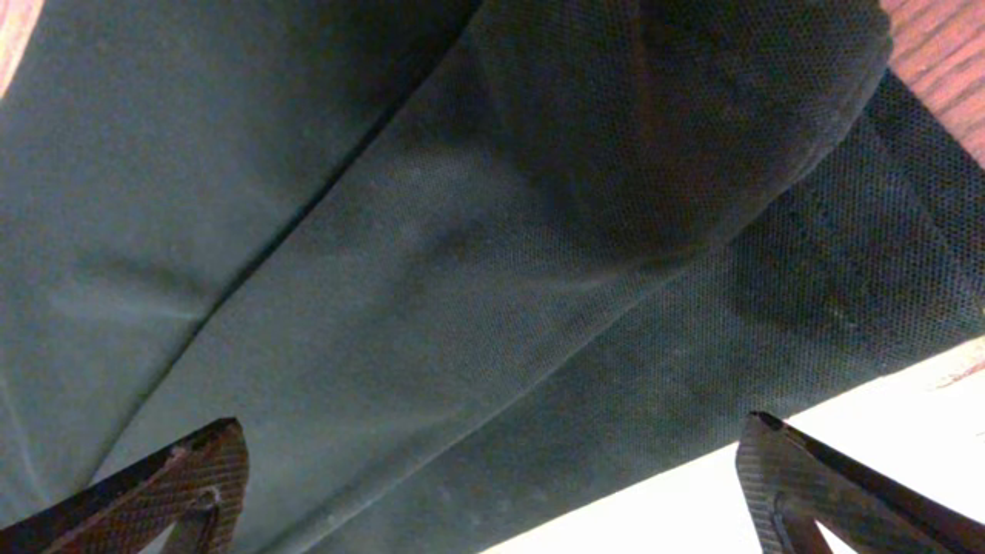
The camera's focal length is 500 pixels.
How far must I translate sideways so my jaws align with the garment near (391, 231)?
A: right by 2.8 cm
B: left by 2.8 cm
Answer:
B
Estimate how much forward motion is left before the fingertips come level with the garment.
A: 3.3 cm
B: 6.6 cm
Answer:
B
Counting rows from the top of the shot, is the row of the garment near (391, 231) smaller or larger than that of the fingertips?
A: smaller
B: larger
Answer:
A
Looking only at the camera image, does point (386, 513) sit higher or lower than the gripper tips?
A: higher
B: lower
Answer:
B
